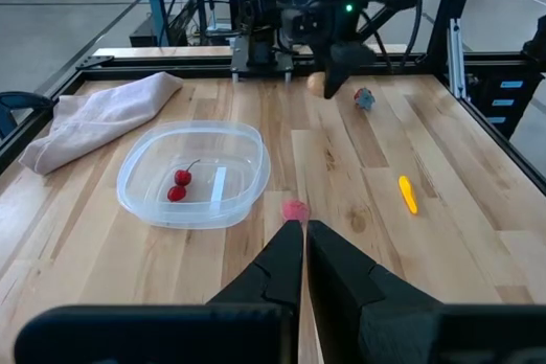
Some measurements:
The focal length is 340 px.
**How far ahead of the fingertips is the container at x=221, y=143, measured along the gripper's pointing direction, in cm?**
40.8 cm

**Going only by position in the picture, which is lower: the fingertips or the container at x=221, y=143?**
The fingertips

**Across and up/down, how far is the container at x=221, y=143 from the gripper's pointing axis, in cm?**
9.9 cm to the left, 7.1 cm down

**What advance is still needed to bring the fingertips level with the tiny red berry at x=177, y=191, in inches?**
11.7 in

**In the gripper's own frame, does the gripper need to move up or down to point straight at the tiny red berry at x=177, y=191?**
Down

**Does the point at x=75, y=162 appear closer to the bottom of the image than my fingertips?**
No

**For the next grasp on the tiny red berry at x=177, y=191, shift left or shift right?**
Left

